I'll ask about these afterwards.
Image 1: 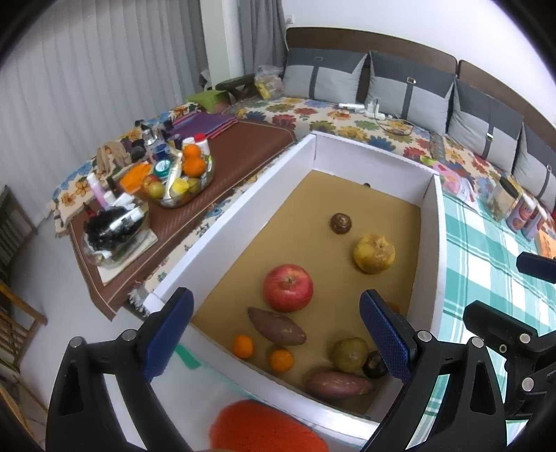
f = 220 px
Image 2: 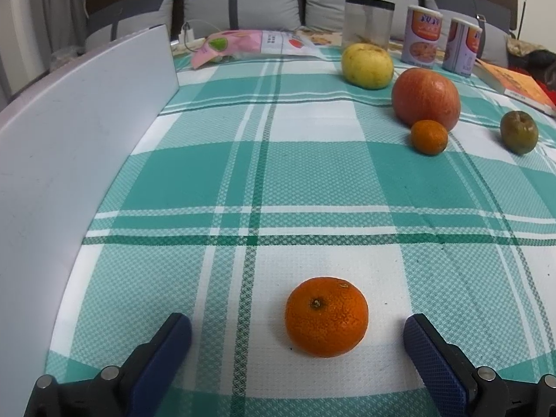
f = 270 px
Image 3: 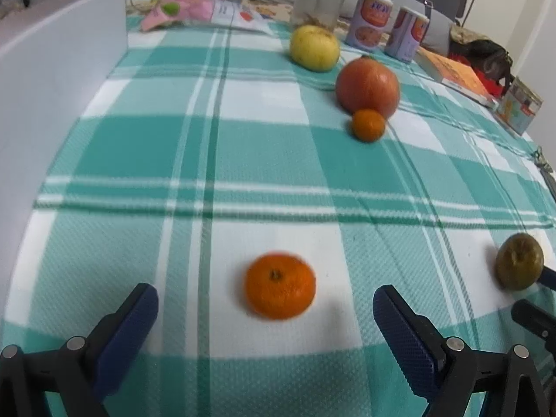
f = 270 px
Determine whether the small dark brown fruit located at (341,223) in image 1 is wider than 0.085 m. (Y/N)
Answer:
N
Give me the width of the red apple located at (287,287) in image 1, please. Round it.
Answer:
About 0.07 m
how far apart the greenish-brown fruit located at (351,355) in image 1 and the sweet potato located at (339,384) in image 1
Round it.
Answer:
About 0.04 m
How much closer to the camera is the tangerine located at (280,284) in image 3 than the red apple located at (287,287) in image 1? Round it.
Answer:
0.15 m
